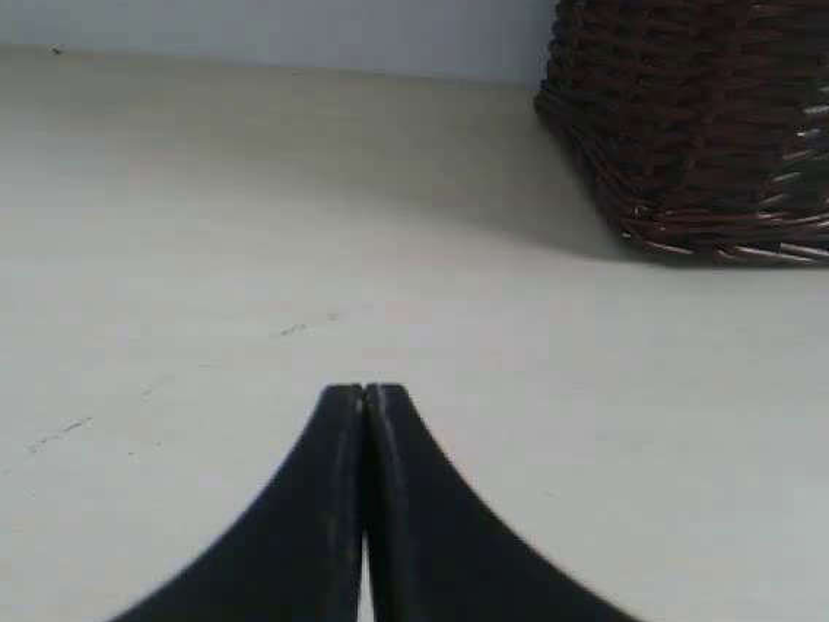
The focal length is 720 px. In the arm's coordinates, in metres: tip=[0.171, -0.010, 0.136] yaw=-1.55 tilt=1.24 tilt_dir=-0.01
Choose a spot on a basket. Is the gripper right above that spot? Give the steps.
Basket: at (696, 89)
Spot straight below the gripper: below the image
Offset right in the image ≈ 0.195 m
Offset up in the image ≈ 0.297 m
Image right, in the arm's axes = (cos(yaw), sin(yaw)) = (cos(-1.55), sin(-1.55)) = (0.021, -1.000)
Image up, in the arm's axes = (-sin(yaw), cos(yaw)) = (1.000, 0.021)
Move = offset right · image right + offset up · image up = 0.195 · (0.021, -1.000) + 0.297 · (1.000, 0.021) = (0.301, -0.189) m
Target = tip + move = (0.171, -0.010) + (0.301, -0.189) = (0.472, -0.199) m
Distance to move = √(0.301² + (-0.189)²) = 0.355 m
Lined up (within 0.02 m)? 0.355 ≥ 0.02, so no
